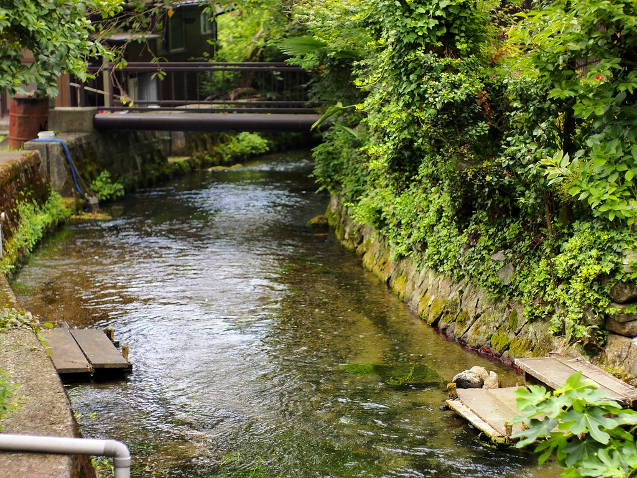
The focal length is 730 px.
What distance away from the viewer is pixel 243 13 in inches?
742

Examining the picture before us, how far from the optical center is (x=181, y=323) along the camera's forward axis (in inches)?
436

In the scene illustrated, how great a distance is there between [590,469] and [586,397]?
1.63 ft

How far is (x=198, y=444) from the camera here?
730 cm

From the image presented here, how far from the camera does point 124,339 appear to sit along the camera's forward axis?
34.2ft

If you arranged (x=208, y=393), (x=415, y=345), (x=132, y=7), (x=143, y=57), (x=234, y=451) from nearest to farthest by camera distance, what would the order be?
(x=234, y=451), (x=208, y=393), (x=415, y=345), (x=132, y=7), (x=143, y=57)

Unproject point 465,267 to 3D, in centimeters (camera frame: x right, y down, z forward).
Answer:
(210, 40, 1045)

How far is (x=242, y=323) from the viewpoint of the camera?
11.1m

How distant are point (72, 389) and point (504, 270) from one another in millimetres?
5634

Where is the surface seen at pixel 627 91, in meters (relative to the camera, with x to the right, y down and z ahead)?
(3.29, -1.57, 7.77)

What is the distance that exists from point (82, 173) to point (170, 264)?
7311mm

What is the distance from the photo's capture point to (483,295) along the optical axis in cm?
1012

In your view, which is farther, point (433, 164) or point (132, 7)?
point (132, 7)

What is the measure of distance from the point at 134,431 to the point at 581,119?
6.09 metres

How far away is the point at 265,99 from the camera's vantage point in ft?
85.6

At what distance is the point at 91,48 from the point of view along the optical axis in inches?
376

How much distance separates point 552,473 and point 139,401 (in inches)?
178

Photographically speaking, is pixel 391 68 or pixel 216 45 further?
pixel 216 45

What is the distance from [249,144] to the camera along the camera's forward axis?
30703 millimetres

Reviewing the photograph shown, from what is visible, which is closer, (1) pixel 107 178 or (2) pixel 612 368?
(2) pixel 612 368

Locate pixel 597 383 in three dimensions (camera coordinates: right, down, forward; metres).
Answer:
(2.66, 1.38, 6.97)

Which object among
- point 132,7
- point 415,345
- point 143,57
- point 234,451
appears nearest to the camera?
point 234,451

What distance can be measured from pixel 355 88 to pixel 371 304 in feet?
19.6
